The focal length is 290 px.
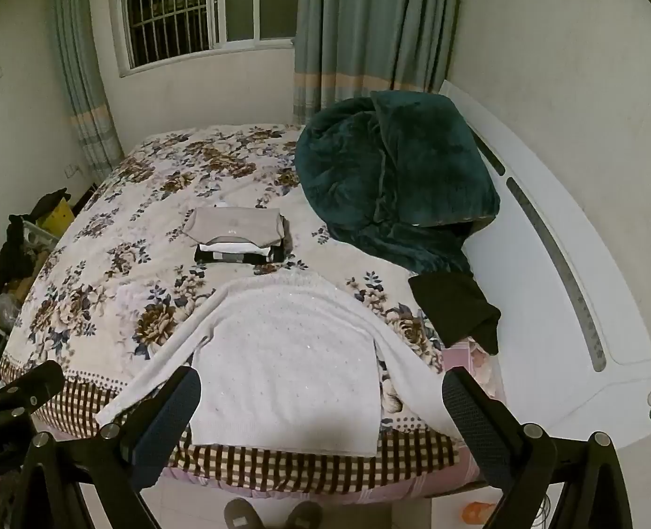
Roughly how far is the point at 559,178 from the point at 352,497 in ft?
3.148

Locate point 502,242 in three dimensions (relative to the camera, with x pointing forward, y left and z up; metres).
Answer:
(0.809, -0.564, 0.079)

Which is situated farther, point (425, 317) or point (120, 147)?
point (120, 147)

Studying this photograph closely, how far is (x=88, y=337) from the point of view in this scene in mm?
663

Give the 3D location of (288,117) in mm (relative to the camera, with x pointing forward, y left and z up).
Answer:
(1696, 233, 950)

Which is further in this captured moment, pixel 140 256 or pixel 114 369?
pixel 140 256

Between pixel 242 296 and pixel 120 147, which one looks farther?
pixel 120 147

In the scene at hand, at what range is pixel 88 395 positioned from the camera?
55.2 centimetres

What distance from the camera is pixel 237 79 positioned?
151.6 centimetres

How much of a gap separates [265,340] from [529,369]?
0.709 metres

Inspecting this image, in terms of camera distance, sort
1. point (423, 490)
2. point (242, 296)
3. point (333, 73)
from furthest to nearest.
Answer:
1. point (333, 73)
2. point (242, 296)
3. point (423, 490)

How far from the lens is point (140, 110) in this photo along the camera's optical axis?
1.600 metres

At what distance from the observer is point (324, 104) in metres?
1.571

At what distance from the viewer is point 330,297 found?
824 millimetres

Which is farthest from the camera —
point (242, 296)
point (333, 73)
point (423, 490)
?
point (333, 73)

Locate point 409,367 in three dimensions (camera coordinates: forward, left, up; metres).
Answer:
(0.698, -0.217, -0.263)

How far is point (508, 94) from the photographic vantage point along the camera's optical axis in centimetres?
77.9

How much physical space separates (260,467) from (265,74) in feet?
6.256

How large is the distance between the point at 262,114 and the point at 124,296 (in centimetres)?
142.8

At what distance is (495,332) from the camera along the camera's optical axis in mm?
746

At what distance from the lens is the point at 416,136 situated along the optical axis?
3.059 ft

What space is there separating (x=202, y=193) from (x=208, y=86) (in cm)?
100.0

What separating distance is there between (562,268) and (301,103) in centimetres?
157.4
